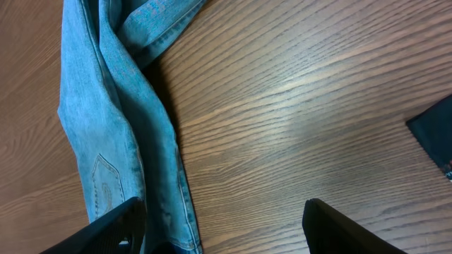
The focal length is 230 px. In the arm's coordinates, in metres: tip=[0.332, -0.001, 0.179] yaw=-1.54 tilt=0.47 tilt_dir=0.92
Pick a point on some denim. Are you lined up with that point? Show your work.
Denim: at (118, 32)
Spot straight below the gripper: (284, 135)
Gap right in the picture ≈ -0.188 m
Gap up in the picture ≈ 0.121 m
Picture right, in the arm's axes = (cos(yaw), sin(yaw)) = (cos(-1.54), sin(-1.54)) = (0.031, -1.000)
Picture up, in the arm's axes = (-sin(yaw), cos(yaw)) = (1.000, 0.031)
Move = gap right × picture right + gap up × picture up = -0.188 × (0.031, -1.000) + 0.121 × (1.000, 0.031) = (0.115, 0.192) m
Target = tip + move = (0.332, -0.001) + (0.115, 0.192) = (0.447, 0.191) m
Length of the move = √(0.115² + 0.192²) = 0.224 m
Lined up (within 0.02 m)? 0.224 ≥ 0.02, so no
